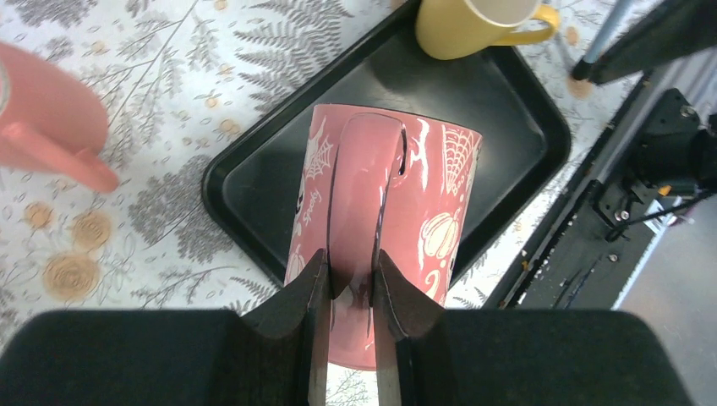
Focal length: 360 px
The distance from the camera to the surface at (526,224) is 419 mm.
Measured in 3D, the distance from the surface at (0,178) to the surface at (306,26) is 283 mm.
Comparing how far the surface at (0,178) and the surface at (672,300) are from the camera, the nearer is the surface at (0,178).
